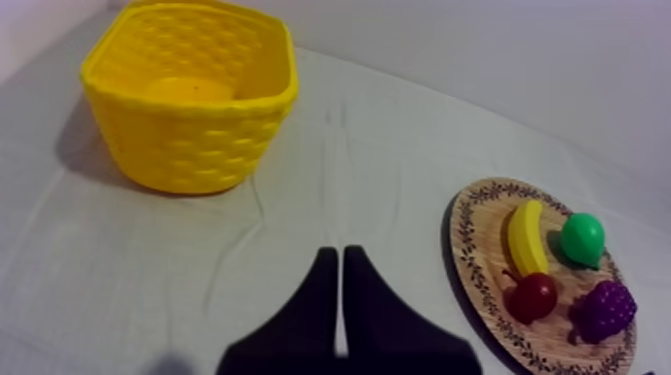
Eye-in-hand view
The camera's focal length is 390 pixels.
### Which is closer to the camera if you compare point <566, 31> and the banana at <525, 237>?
The banana at <525, 237> is the nearer one.

